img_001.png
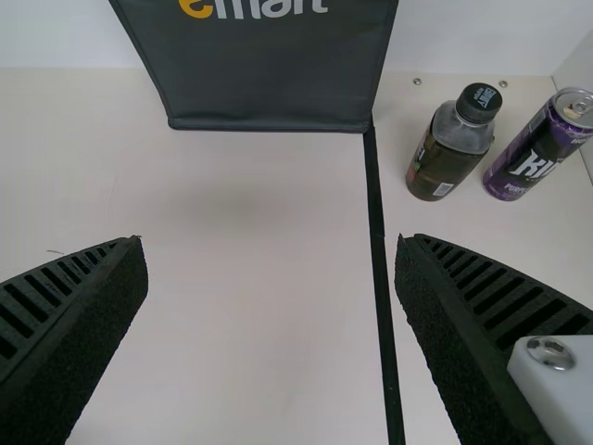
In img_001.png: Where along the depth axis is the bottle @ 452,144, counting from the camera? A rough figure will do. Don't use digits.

three hundred eighty-seven millimetres

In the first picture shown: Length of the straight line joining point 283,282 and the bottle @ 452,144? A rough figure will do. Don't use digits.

two hundred forty-eight millimetres

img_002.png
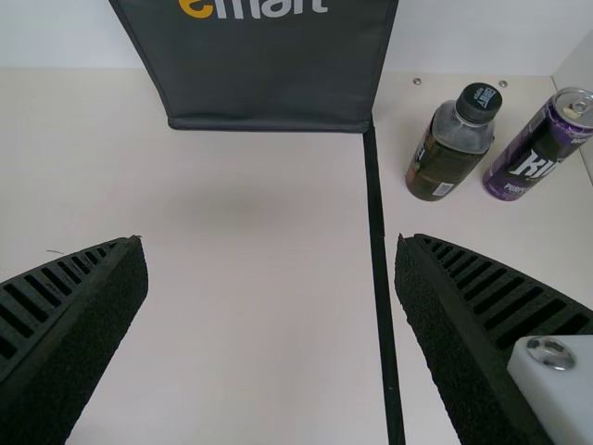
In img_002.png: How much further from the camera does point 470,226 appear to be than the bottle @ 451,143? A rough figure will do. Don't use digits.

ninety-four millimetres

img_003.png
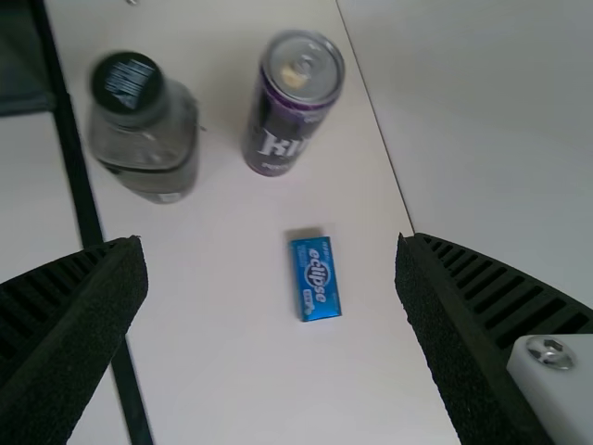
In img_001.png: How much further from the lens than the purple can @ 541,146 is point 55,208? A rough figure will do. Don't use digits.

ninety millimetres

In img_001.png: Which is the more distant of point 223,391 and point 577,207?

point 577,207

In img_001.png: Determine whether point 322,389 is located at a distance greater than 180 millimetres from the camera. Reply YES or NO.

YES

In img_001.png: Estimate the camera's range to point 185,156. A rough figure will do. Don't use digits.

five hundred twenty-two millimetres

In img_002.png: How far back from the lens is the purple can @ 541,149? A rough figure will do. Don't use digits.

three hundred ninety-nine millimetres

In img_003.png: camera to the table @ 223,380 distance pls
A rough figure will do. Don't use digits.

three hundred thirty-one millimetres

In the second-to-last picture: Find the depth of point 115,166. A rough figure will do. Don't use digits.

five hundred fourteen millimetres

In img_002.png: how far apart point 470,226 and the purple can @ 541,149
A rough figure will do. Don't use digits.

one hundred twenty-four millimetres

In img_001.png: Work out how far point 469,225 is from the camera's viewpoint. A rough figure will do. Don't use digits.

four hundred eighty-two millimetres

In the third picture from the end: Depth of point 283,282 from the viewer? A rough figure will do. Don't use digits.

four hundred forty-six millimetres

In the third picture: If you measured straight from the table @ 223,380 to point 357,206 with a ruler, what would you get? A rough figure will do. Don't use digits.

two hundred seventeen millimetres

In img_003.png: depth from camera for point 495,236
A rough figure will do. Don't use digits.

four hundred eighteen millimetres

